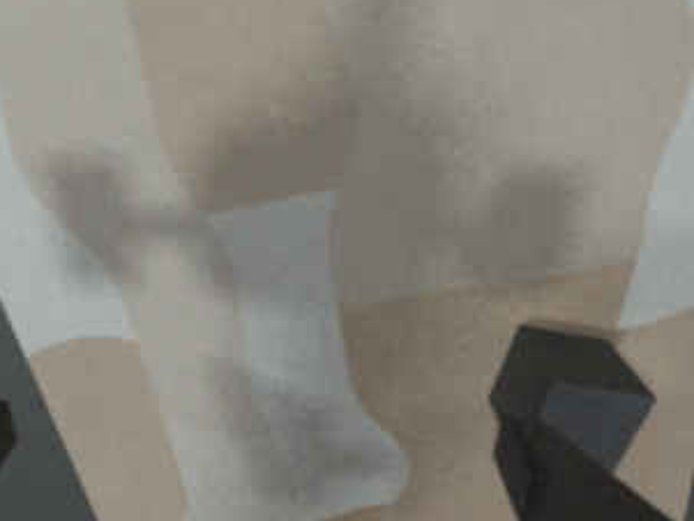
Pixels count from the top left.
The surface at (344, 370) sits 19.1 centimetres from the camera.
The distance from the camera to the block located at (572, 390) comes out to 16.2 centimetres.
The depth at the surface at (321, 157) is 16.1 centimetres.
